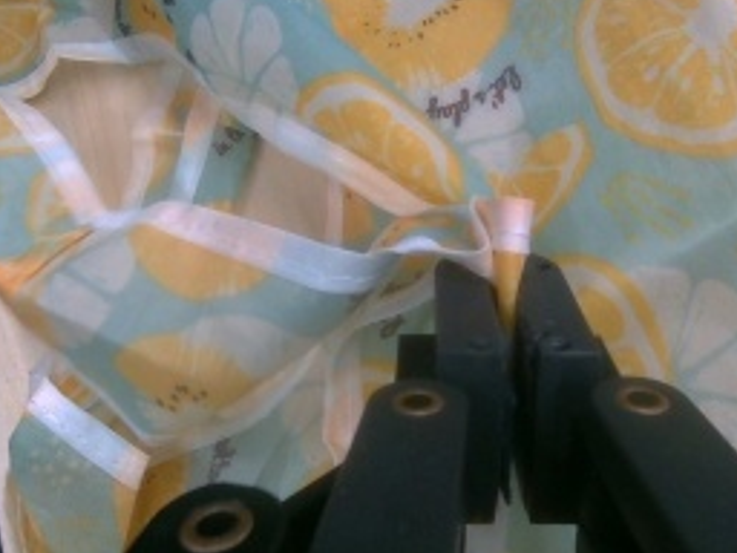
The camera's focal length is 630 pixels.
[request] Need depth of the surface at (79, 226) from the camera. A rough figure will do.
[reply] 0.13 m
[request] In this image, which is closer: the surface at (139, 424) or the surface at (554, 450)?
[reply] the surface at (554, 450)
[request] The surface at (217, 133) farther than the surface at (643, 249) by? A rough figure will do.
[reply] 0.06 m
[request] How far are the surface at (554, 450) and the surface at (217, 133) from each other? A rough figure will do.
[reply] 0.13 m
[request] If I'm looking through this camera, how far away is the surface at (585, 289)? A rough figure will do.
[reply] 0.12 m
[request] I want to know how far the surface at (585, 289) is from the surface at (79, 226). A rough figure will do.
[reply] 0.10 m
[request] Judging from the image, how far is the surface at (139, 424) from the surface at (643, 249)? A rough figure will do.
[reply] 0.10 m
